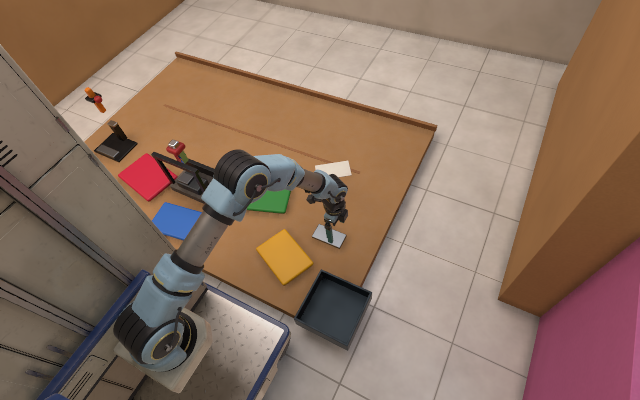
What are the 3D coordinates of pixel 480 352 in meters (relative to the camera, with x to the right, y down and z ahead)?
(0.561, 0.533, 1.343)

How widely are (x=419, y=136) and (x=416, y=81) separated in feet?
1.551

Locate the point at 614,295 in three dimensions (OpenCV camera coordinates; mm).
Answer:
(696, 226, 909)

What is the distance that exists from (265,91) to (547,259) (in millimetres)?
1616

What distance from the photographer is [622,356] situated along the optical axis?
780mm

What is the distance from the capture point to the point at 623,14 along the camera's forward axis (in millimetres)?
1185

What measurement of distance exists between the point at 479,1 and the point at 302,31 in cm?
108.1

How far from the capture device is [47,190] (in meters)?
0.718

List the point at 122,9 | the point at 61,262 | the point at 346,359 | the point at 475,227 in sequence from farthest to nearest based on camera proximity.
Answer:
the point at 122,9 > the point at 475,227 > the point at 346,359 > the point at 61,262

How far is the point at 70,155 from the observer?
2.410 ft

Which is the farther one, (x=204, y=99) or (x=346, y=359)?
(x=204, y=99)

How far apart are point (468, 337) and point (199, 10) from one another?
2.744m

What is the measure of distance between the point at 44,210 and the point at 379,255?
3.862ft

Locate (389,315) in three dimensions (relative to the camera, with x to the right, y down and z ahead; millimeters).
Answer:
(261, 433, 1442)

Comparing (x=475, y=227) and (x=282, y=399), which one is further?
(x=475, y=227)

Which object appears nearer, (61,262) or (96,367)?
(61,262)

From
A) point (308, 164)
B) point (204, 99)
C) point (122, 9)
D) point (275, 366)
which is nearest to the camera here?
point (275, 366)

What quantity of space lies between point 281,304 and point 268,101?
1.147 meters

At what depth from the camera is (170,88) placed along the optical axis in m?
2.239

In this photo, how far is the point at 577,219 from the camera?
3.102 feet

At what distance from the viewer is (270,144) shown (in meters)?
1.920

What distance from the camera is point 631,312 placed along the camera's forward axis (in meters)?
0.809

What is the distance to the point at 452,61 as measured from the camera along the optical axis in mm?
2238
